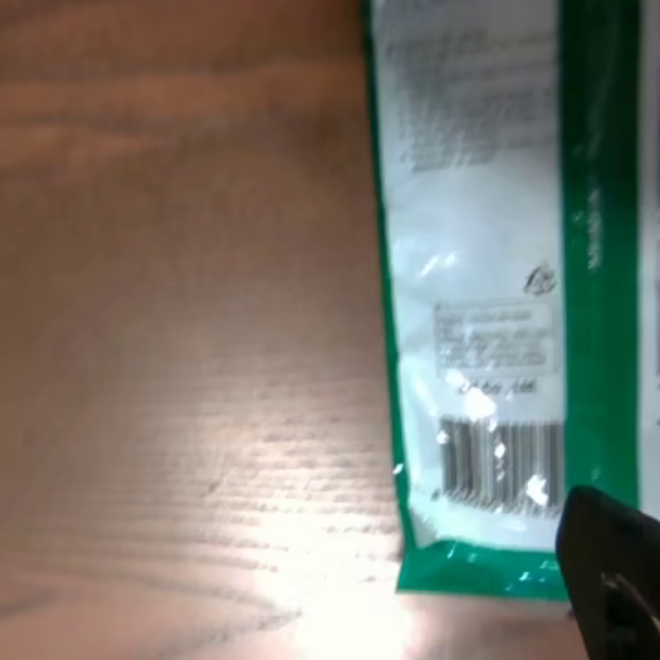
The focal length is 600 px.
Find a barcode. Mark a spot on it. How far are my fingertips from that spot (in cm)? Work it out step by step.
Where the fingertips would meet: pixel (246, 545), depth ≈ 9.5 cm
Barcode: pixel (503, 457), depth ≈ 18.8 cm
Ahead = object depth - fingertip depth = 18.8 - 9.5 = 9.3 cm
Right of the fingertips ≈ 8.1 cm
Down from the fingertips ≈ 0.6 cm
Total distance = sqrt(ahead^2 + right^2 + down^2) = sqrt(9.3^2 + 8.1^2 + 0.6^2) = 12.3 cm
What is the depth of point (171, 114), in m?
0.206
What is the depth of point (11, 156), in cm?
22.3
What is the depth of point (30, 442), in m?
0.244
